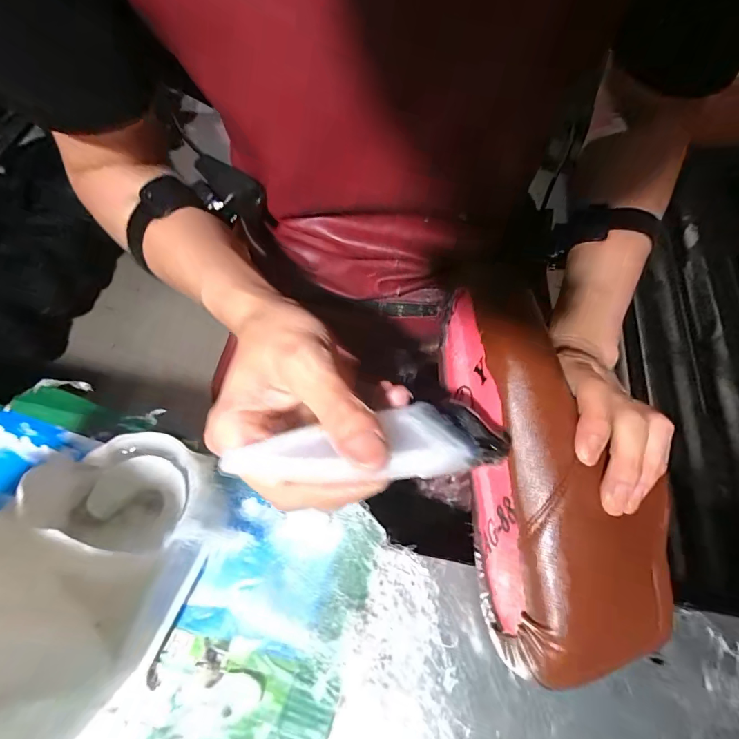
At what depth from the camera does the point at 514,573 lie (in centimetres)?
23.1

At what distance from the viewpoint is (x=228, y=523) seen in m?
0.289

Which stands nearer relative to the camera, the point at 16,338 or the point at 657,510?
the point at 657,510

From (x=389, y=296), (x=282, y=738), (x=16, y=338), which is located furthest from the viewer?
(x=16, y=338)

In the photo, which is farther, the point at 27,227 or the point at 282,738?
the point at 27,227

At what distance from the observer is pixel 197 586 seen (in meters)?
0.275

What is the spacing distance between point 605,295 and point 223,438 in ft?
1.109

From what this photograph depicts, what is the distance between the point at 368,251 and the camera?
367 mm

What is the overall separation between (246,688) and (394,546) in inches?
4.90

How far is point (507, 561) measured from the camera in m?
0.237

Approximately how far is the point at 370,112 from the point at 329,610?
327 mm

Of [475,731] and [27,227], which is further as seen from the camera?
[27,227]

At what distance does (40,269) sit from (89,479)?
1.331 metres

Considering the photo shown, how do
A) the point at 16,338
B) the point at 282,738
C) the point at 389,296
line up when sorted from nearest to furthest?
the point at 282,738 < the point at 389,296 < the point at 16,338

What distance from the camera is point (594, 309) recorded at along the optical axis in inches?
14.03

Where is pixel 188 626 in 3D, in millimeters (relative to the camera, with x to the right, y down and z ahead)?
(-120, 170, 266)

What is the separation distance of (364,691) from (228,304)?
258mm

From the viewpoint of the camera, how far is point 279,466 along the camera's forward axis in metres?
0.191

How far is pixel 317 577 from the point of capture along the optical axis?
27.7 cm

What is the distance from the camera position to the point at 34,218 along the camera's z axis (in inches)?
47.17

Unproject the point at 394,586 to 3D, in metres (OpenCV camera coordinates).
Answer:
(0.018, 0.153, 0.284)

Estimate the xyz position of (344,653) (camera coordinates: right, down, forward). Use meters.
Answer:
(-0.016, 0.182, 0.257)

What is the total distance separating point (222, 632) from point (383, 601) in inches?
4.27
